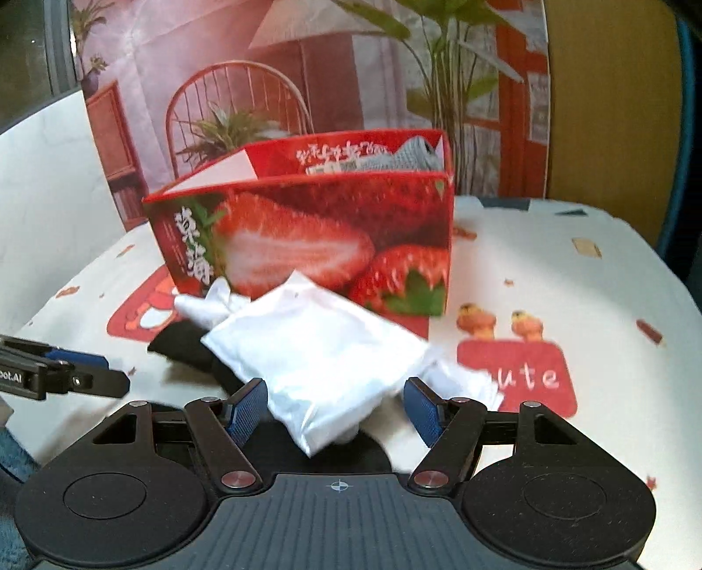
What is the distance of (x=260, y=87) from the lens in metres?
0.592

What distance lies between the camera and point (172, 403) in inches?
9.54

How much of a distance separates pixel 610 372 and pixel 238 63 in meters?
0.827

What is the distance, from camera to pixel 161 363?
0.928 ft

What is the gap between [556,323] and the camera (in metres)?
0.249

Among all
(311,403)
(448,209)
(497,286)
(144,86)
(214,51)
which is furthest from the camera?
(144,86)

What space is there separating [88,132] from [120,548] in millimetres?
1368

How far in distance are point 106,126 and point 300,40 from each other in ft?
2.160

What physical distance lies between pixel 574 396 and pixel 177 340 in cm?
32.3

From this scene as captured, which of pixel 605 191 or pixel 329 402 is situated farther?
pixel 605 191

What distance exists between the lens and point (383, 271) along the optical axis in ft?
0.877

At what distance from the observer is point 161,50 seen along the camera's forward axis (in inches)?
21.43

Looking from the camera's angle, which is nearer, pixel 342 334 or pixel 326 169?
pixel 342 334

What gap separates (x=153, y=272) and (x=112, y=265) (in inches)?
5.84

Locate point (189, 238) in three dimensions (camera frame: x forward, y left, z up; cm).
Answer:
(30.8, 14.9, 7.0)

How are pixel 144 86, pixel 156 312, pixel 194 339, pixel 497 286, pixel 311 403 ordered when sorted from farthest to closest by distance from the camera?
1. pixel 144 86
2. pixel 156 312
3. pixel 497 286
4. pixel 194 339
5. pixel 311 403

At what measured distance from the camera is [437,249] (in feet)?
0.786

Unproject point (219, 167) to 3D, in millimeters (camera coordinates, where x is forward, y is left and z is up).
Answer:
(410, 162, 195)

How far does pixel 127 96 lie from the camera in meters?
0.636

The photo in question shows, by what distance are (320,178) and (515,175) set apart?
0.540m

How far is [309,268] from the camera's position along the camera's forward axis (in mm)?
287

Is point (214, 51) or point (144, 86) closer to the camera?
point (214, 51)

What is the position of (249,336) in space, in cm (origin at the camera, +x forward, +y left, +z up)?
(23.9, 6.4, -2.2)
